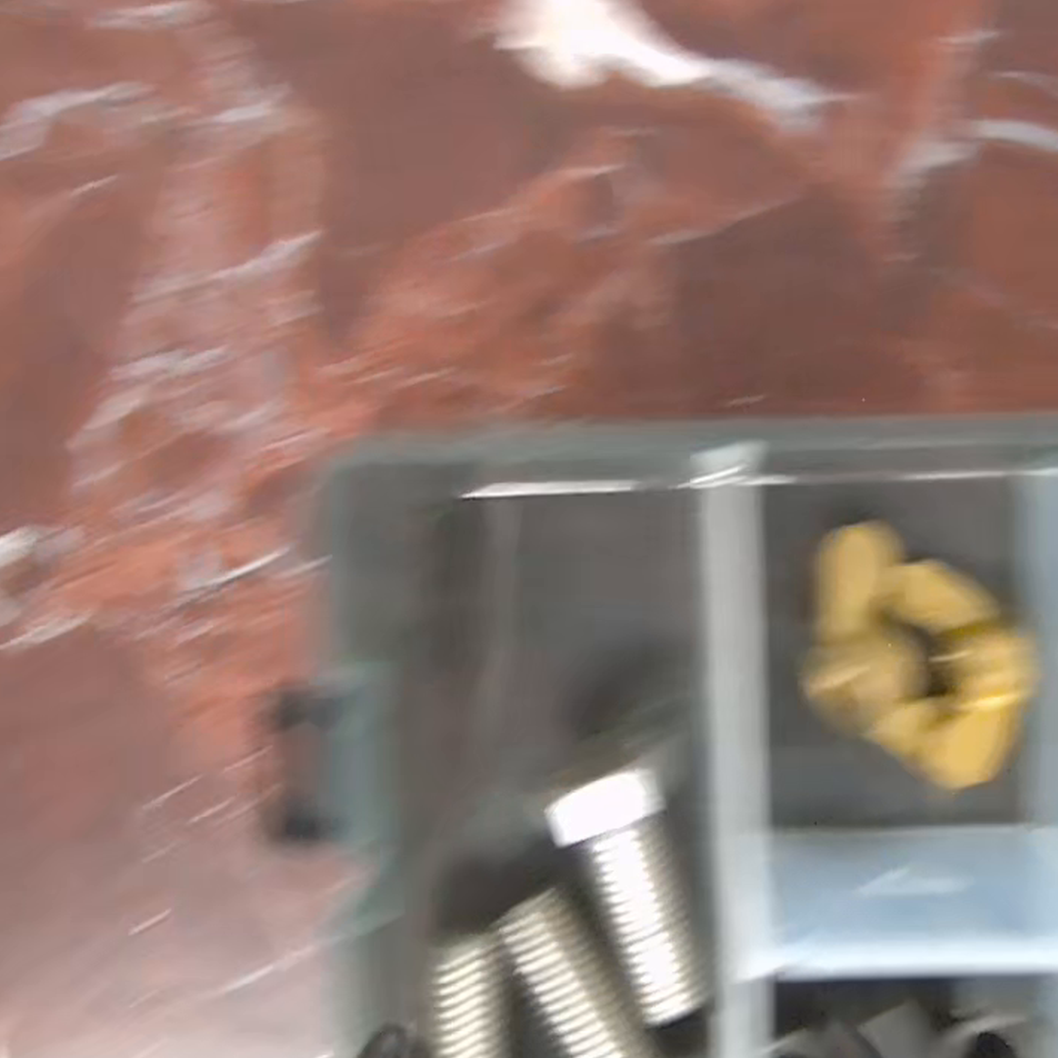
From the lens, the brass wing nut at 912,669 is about 19.6 centimeters away.
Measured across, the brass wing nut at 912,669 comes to 4.6 centimeters.
